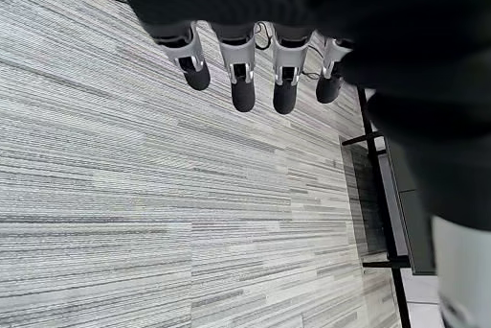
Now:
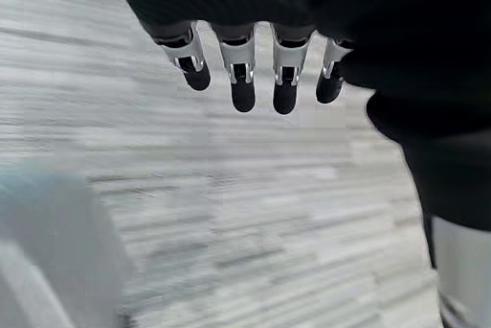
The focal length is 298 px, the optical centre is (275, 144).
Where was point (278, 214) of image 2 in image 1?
[241, 260]
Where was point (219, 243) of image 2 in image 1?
[195, 285]
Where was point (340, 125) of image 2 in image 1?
[288, 186]
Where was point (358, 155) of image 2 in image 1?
[299, 213]
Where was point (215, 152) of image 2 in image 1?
[198, 203]
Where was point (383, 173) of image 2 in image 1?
[316, 228]
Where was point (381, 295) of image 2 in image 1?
out of view
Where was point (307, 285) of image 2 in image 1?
[258, 325]
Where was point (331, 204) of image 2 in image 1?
[279, 253]
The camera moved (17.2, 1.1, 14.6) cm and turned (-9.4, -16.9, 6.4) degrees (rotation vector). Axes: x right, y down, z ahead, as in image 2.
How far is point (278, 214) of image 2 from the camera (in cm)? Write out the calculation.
Match in image 1: (241, 260)
Lens distortion: small
With the camera's turn undone = (241, 260) rotated by (9.4, 16.9, -6.4) degrees = (339, 206)
Parallax in x = 339 - 278 = 61 px
Pixels from centre = 339 - 275 = 64 px
Depth = (focal length * move right - pixels from centre * move ahead) / parallax = (298 * 17.2 - 64 * 14.6) / 61 = (5125.6 - 934.4) / 61 = 4191.2 / 61 = 68.7 cm
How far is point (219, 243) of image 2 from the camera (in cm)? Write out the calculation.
Match in image 1: (195, 285)
Lens distortion: small
With the camera's turn undone = (195, 285) rotated by (9.4, 16.9, -6.4) degrees = (299, 229)
Parallax in x = 299 - 219 = 80 px
Pixels from centre = 299 - 275 = 24 px
Depth = (focal length * move right - pixels from centre * move ahead) / parallax = (298 * 17.2 - 24 * 14.6) / 80 = (5125.6 - 350.4) / 80 = 4775.2 / 80 = 59.7 cm
